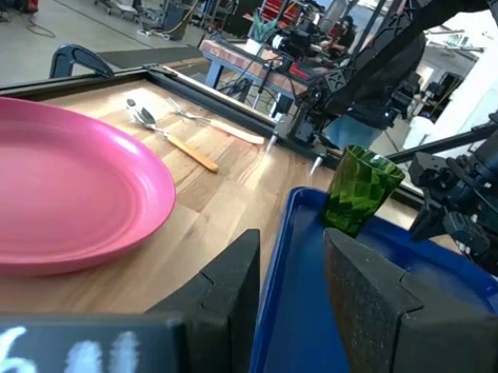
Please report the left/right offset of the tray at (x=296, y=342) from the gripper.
17 mm right
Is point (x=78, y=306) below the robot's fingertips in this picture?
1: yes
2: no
1
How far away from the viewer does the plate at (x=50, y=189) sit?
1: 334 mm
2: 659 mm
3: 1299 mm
1
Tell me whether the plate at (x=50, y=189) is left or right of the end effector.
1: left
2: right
1
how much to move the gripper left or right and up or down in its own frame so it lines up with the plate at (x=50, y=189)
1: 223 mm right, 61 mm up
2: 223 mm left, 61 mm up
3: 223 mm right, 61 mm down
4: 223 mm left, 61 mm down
4
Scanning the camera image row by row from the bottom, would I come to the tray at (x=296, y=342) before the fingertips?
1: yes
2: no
1
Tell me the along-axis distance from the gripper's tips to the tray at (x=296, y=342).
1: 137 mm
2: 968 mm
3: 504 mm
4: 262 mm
1
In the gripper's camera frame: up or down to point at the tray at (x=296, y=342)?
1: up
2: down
2
